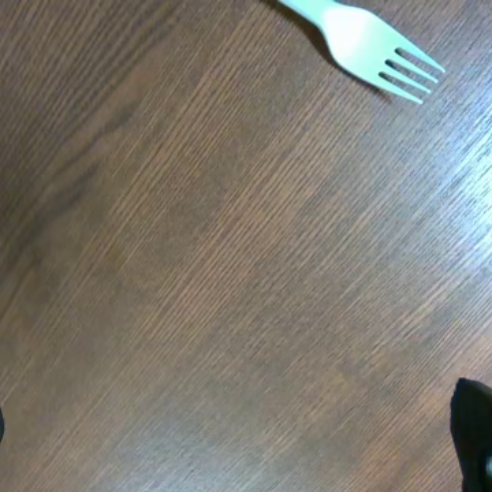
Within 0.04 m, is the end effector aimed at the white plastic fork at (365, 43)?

nope

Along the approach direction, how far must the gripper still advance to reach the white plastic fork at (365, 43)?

0.154 m

